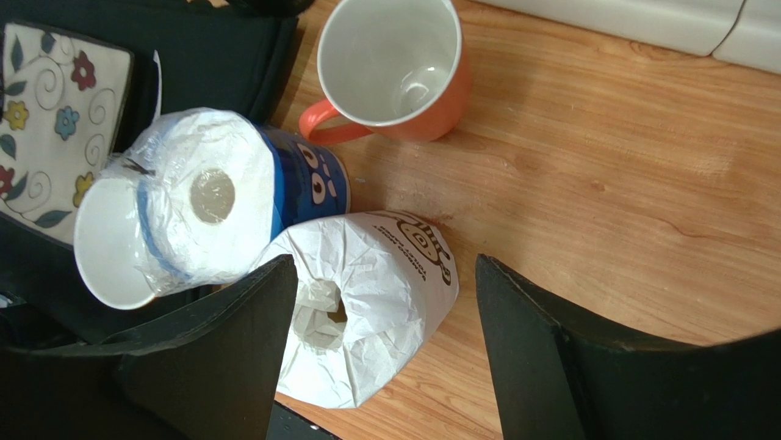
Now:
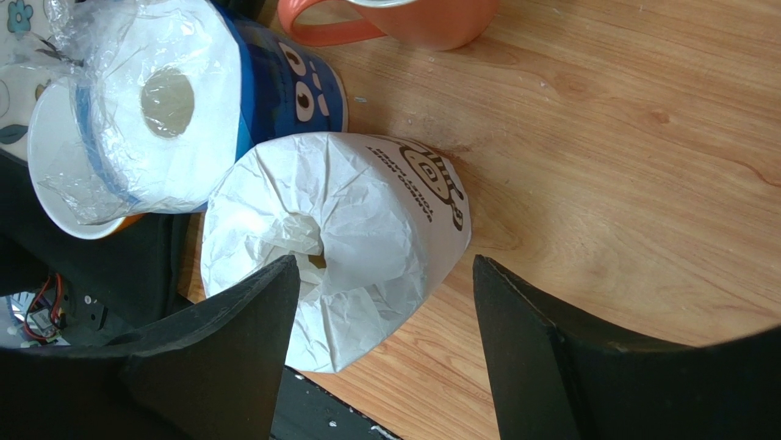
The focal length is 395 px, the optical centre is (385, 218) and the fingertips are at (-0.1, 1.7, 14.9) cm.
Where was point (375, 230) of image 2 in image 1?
[383, 289]
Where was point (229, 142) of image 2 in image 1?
[264, 226]
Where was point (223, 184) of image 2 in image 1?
[261, 259]
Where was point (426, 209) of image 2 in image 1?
[420, 271]
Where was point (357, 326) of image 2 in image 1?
[372, 366]
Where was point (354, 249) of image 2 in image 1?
[368, 304]
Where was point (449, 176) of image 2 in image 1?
[437, 241]
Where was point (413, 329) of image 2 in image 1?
[416, 374]
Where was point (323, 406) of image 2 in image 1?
out of view
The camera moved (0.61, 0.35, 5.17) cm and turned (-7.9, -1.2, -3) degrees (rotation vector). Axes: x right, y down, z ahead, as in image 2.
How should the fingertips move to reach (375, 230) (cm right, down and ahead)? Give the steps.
In image 1: (383, 289)
Lens distortion: small
Corrected for the turn = (383, 289) rotated by (7.9, 1.2, 3) degrees = (389, 234)
Shift in x = 389 − 375 = 14 px
Pixels from centre = 389 − 385 = 4 px
Depth = (focal length × move right − pixels from centre × move ahead) / shift = (395 × 0.61 − 4 × 5.17) / 14 = (240.95 − 20.68) / 14 = 220.27 / 14 = 15.7 cm
Right of the camera = (x − centre x) × depth / focal length = (375 − 385) × 15.7 / 395 = -0.4 cm
Down from the camera = (y − centre y) × depth / focal length = (230 − 218) × 15.7 / 395 = 0.5 cm
Offset = (right, down, depth) − fingertips = (-0.4, 0.5, 15.7) − (-0.1, 1.7, 14.9) = (-0.3, -1.2, 0.8) cm
Is that point where the fingertips would close? maybe
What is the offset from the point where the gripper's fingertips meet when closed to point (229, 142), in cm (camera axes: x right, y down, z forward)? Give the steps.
In image 1: (264, 226)
Lens distortion: small
Corrected for the turn = (264, 226) rotated by (7.9, 1.2, 3) degrees = (273, 165)
Shift in x = 273 − 229 = 44 px
Pixels from centre = 273 − 385 = -112 px
Depth = (focal length × move right − pixels from centre × move ahead) / shift = (395 × 0.61 − (-112) × 5.17) / 44 = (240.95 − (-579.04)) / 44 = 819.99 / 44 = 18.6 cm
Right of the camera = (x − centre x) × depth / focal length = (229 − 385) × 18.6 / 395 = -7.3 cm
Down from the camera = (y − centre y) × depth / focal length = (142 − 218) × 18.6 / 395 = -3.6 cm
Offset = (right, down, depth) − fingertips = (-7.3, -3.6, 18.6) − (-0.1, 1.7, 14.9) = (-7.2, -5.3, 3.7) cm
Is that point where the fingertips would close? no
